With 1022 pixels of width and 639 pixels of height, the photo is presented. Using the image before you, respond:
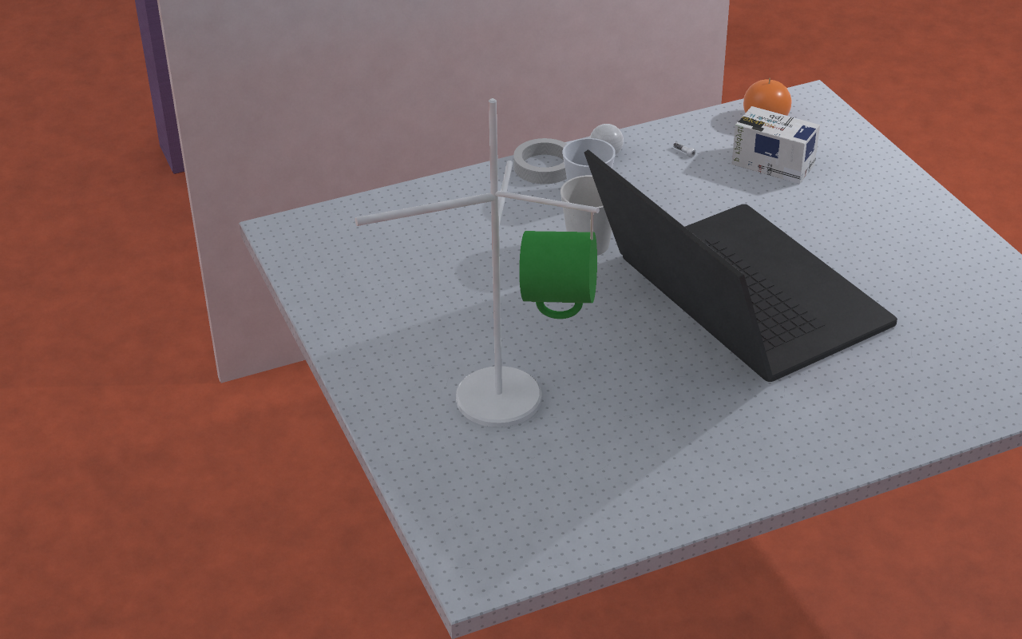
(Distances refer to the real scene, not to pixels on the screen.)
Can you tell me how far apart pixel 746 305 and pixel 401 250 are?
24.51 inches

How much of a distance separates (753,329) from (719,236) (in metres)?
0.37

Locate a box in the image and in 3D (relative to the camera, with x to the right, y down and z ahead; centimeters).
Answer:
(775, 144), at (43.0, -28.4, 265.3)

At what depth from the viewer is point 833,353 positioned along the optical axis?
2.33 meters

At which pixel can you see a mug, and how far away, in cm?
(558, 270), 197.1 cm

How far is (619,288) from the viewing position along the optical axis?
8.062ft

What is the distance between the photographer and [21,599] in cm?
279.3

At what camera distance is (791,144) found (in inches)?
103.80

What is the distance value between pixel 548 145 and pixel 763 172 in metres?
0.36

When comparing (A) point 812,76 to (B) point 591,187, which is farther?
(A) point 812,76

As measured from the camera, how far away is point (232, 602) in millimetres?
2782

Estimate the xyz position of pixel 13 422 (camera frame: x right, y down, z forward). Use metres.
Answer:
(-0.959, 0.199, 3.147)

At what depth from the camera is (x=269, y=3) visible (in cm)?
279.6

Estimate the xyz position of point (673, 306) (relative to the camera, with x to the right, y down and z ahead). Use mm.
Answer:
(241, -20, 2422)

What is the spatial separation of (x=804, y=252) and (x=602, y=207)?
12.75 inches

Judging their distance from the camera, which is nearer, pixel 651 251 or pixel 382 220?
pixel 382 220

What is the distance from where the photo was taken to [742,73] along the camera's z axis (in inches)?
163.75

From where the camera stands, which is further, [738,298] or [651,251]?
[651,251]

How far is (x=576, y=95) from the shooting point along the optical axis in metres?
3.18
